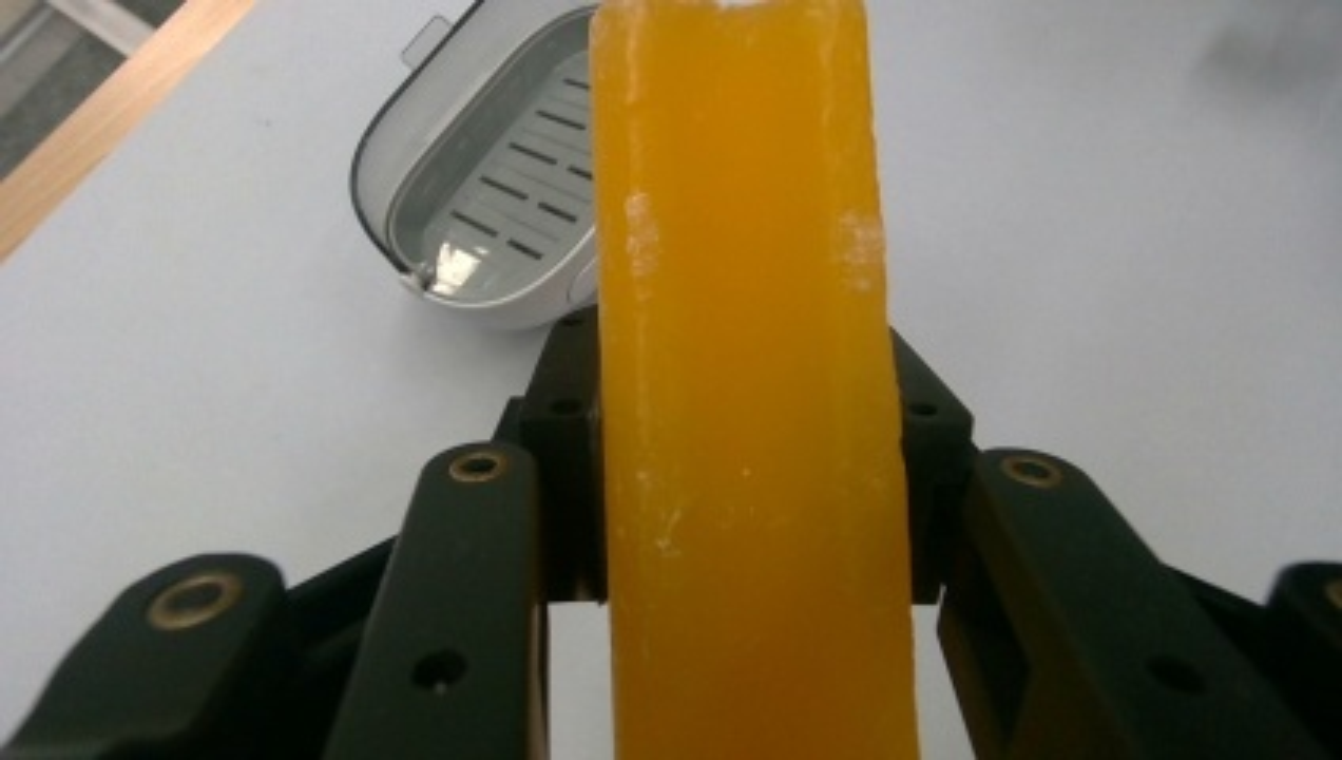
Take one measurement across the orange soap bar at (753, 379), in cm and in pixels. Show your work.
True size: about 3.4 cm
Edge pixels: (599, 386), (896, 374)
Size in the image = sqrt((896 - 599)^2 + (386 - 374)^2) = 297 px
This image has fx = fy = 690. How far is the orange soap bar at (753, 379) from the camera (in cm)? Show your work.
Depth = focal length * true size / size in the image = 690 * 3.4 / 297 = 7.9 cm
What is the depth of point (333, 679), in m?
0.065
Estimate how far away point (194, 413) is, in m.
0.261
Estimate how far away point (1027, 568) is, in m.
0.062
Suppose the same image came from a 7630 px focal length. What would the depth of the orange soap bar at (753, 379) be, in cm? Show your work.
Depth = focal length * true size / size in the image = 7630 * 3.4 / 297 = 87.3 cm
